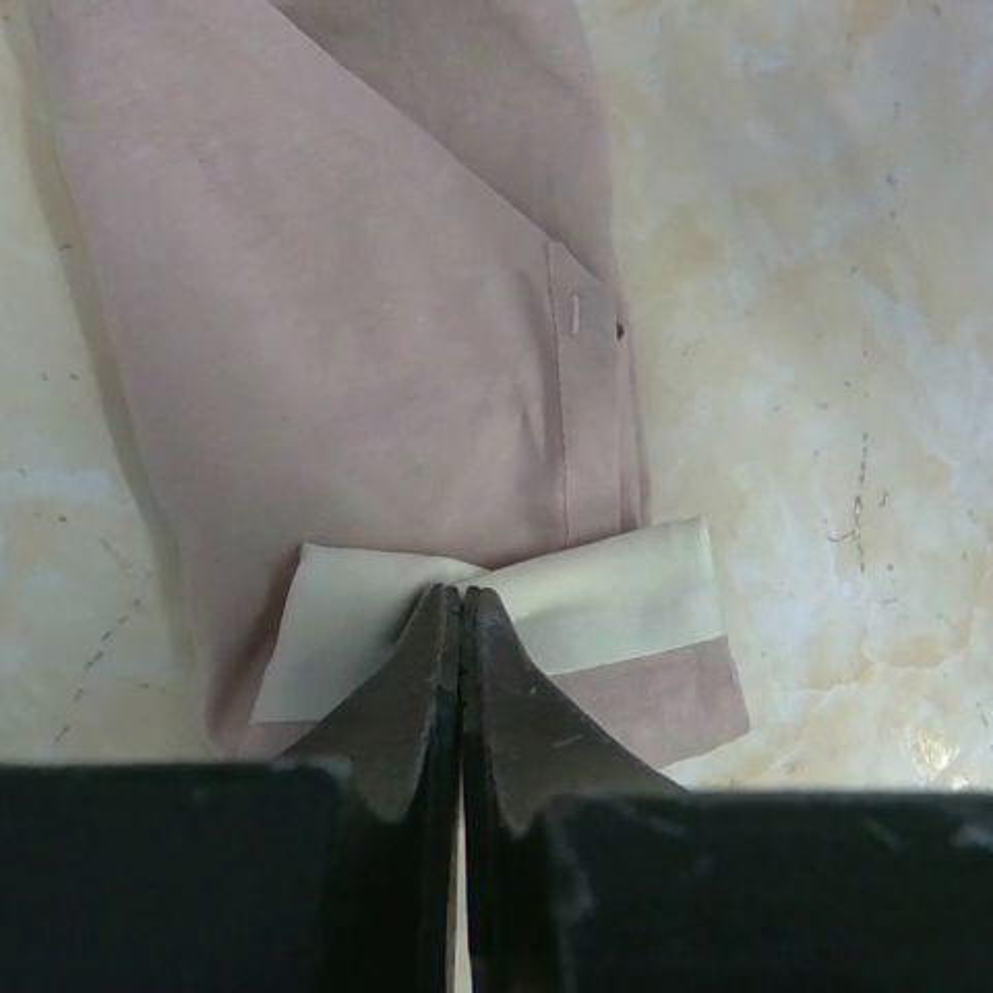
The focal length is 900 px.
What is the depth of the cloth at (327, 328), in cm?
16.8
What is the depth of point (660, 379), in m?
0.19
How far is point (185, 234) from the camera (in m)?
0.15
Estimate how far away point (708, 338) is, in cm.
19.3
